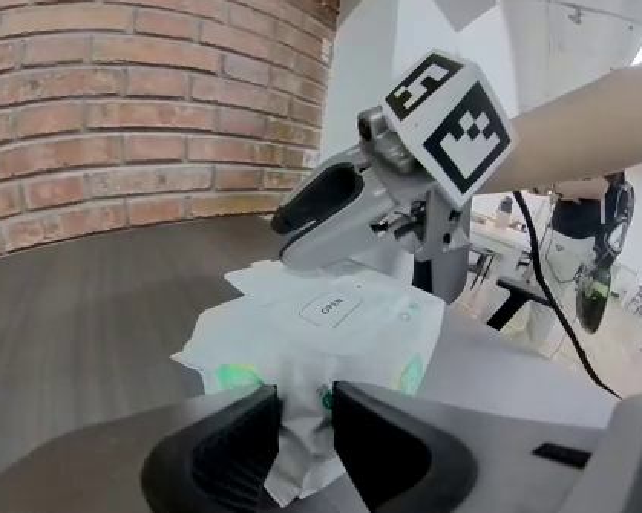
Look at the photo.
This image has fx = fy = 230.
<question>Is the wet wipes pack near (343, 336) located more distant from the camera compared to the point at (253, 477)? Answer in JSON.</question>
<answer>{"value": true}</answer>
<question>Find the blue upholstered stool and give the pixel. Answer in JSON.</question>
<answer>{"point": null}</answer>
